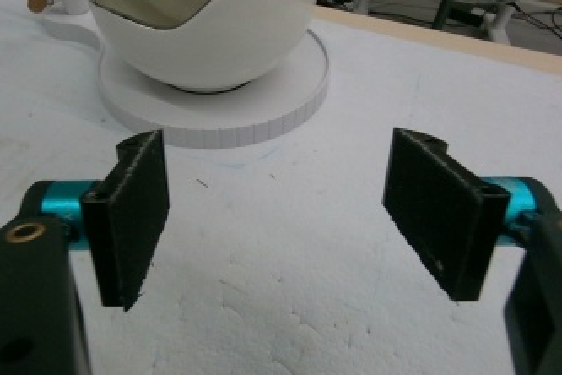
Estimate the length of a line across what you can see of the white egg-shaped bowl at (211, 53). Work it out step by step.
Actual span ≈ 11.5 cm
Opposite edges: (102, 32), (304, 32)
Apparent span = 304 - 102 = 202 px
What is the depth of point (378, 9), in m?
1.818
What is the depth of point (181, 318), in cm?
15.4
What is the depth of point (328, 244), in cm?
17.9
